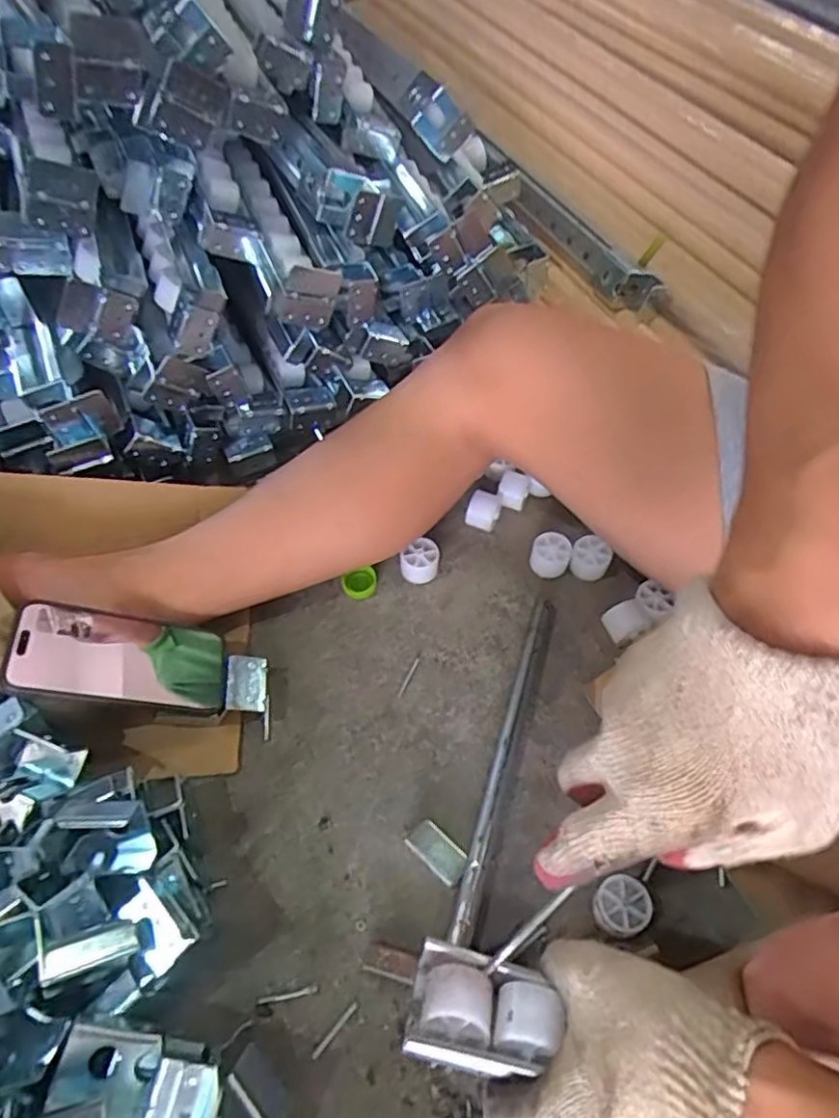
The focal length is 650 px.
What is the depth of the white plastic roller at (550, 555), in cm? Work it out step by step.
Edges: (550, 531), (550, 580)
Real span ≈ 4.4 cm
Span in pixels = 580 - 531 = 49 px
Distance from the camera = focal length * real span / span in pixels = 650 * 4.4 / 49 = 58.4 cm
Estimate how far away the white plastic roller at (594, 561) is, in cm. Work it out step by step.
Edges: (591, 534), (591, 582)
Real span ≈ 4.4 cm
Span in pixels = 582 - 534 = 48 px
Distance from the camera = focal length * real span / span in pixels = 650 * 4.4 / 48 = 59.6 cm
